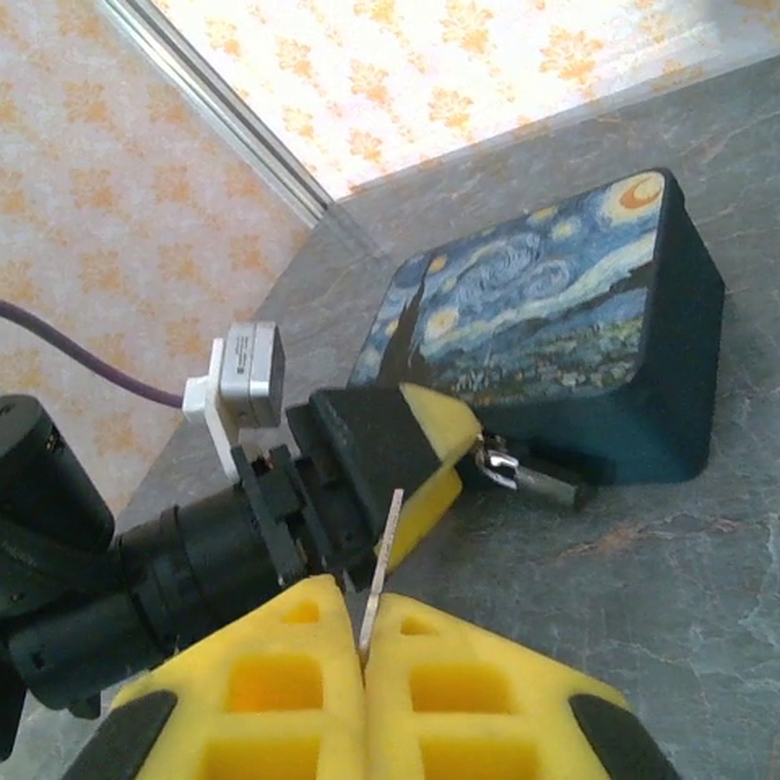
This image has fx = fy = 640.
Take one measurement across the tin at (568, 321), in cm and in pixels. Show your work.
Actual size ≈ 18.3 cm
Endpoints: (381, 305), (721, 335)
Size in pixels = sqrt((721 - 381)^2 + (335 - 305)^2) = 341 px
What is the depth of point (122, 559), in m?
0.249
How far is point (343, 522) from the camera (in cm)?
23.4
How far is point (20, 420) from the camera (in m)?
0.220
